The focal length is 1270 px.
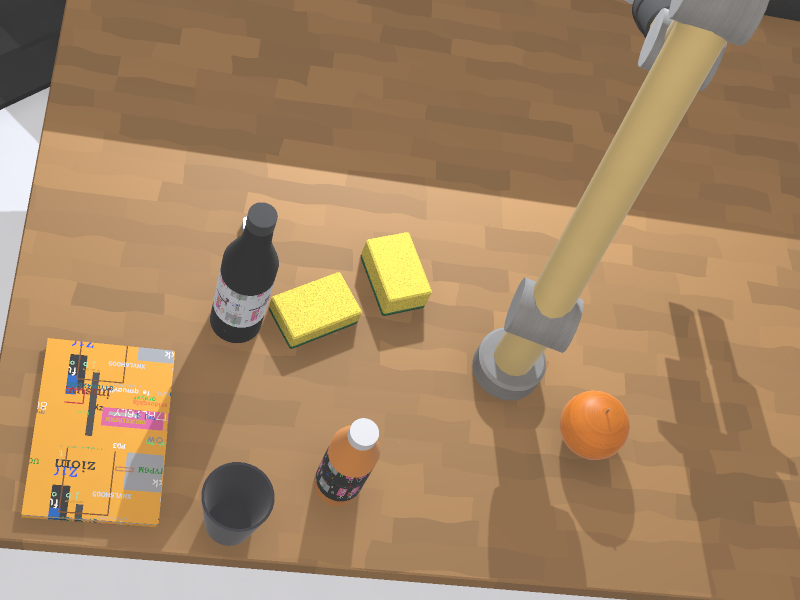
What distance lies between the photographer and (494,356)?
148.2 cm

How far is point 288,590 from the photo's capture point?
7.199ft

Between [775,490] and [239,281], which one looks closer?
[239,281]

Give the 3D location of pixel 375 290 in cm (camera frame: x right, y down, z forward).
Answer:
(-2.9, -1.1, 151.8)

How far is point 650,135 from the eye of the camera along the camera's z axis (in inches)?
46.94

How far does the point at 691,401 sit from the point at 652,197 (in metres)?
0.297

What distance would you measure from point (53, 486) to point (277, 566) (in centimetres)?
24.9

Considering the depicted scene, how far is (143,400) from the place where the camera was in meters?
1.384

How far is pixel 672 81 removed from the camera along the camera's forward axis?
3.777 feet

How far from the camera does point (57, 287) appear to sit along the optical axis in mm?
1435

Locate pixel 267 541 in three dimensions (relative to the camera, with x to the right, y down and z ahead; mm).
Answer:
(-141, 258, 1351)

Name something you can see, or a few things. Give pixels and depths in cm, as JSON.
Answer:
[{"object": "book", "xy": [100, 434], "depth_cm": 135.4}, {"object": "sponge", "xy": [314, 310], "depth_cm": 146.4}]

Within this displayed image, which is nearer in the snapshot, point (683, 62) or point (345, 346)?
point (683, 62)

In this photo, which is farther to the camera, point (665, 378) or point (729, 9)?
point (665, 378)

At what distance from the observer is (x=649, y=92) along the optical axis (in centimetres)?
117.2

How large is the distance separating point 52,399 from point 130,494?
13.6 cm

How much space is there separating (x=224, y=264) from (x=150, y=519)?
10.93 inches

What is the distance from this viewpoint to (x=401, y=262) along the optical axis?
4.952ft
